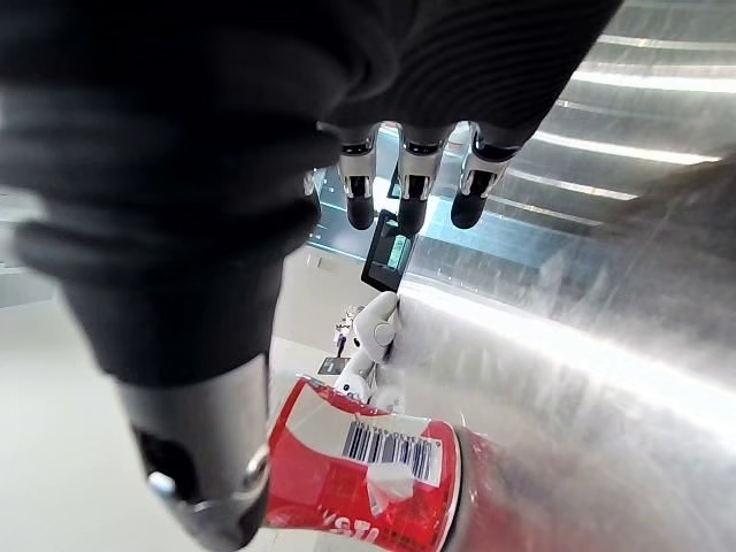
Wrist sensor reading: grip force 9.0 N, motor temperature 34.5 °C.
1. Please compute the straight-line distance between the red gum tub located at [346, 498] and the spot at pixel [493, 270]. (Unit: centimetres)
roughly 15.4 cm
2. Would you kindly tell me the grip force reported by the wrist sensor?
It is 9.0 N.
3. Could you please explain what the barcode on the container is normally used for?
It is normally scanned to identify a product, for example at a checkout.
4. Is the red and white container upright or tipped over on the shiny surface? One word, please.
Upright
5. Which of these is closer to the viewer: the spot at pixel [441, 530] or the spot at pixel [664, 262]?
the spot at pixel [664, 262]
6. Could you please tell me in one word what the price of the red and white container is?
Unknown
